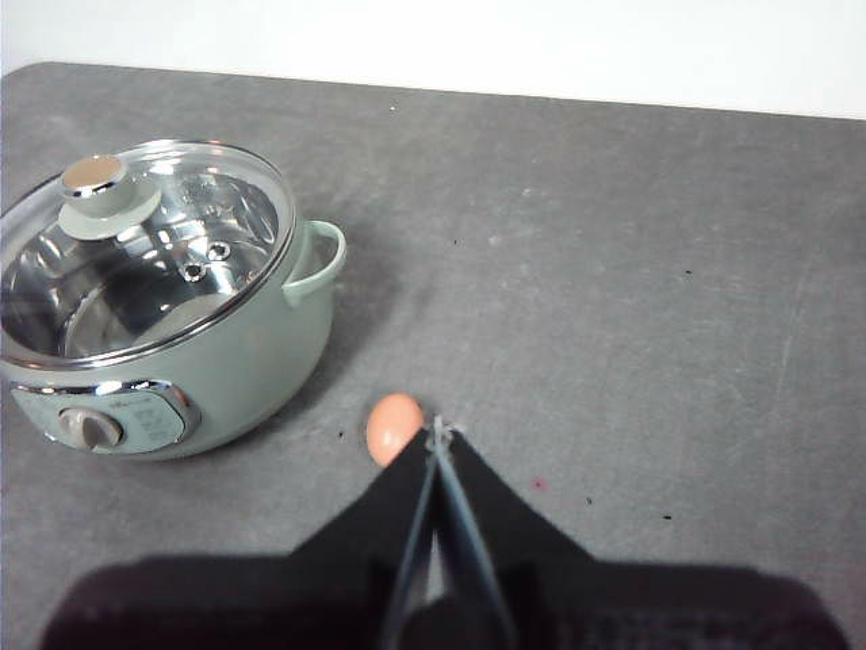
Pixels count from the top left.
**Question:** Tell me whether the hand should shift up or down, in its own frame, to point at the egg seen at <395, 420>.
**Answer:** down

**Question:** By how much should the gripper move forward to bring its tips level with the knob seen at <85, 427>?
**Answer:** 22.5 cm

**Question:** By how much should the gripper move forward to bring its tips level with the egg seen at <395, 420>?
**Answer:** 27.2 cm

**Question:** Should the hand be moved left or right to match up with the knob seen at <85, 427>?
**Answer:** left

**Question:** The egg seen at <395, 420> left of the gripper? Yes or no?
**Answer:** yes

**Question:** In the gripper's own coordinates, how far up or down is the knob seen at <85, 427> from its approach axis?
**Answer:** down by 13.1 cm

